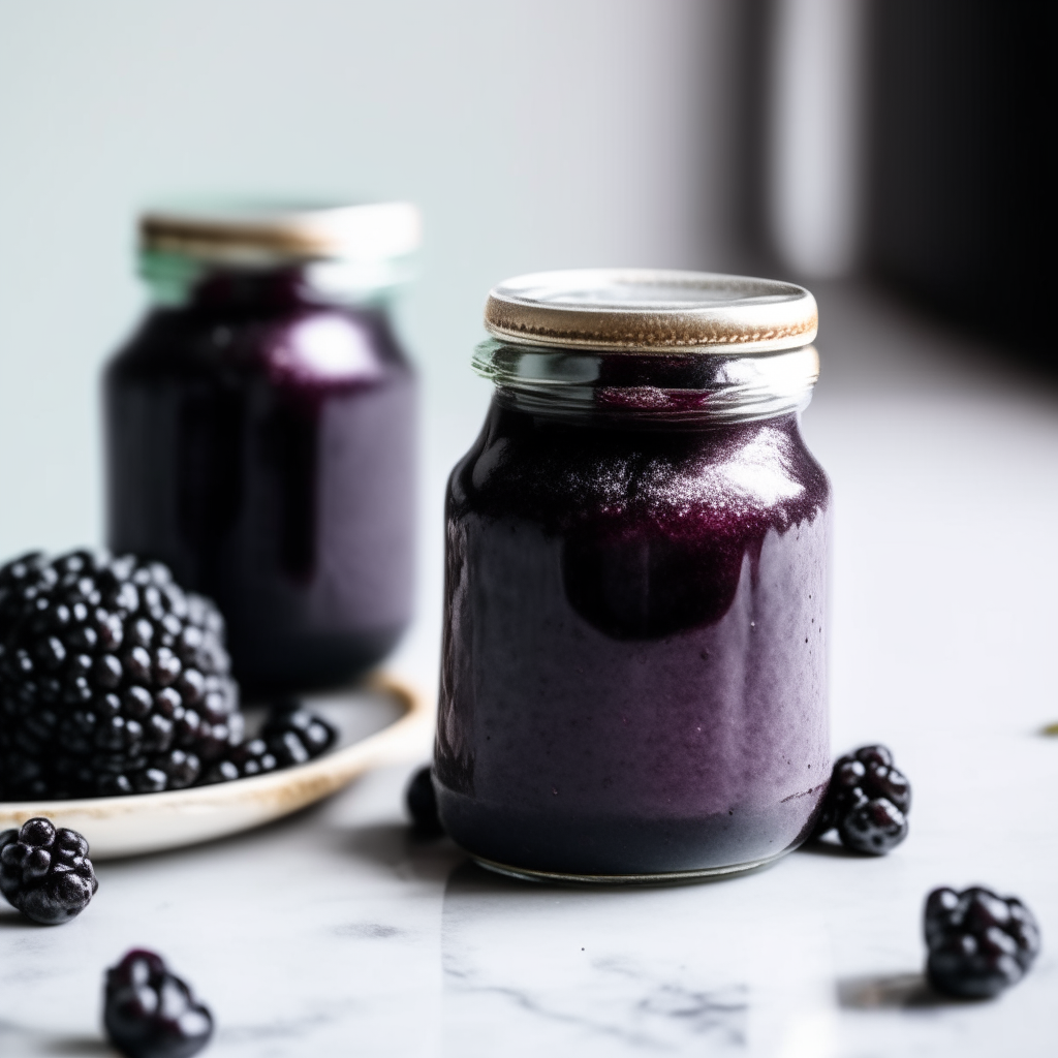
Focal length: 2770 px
nearer of the blackberry @ [276, 745] and the gold metal lid @ [650, 310]:
The gold metal lid
farther object (the glass jar @ [636, 584] | pixel [187, 491]):
Pixel [187, 491]
depth at the blackberry on marble surface @ [867, 802]:
20.2 inches
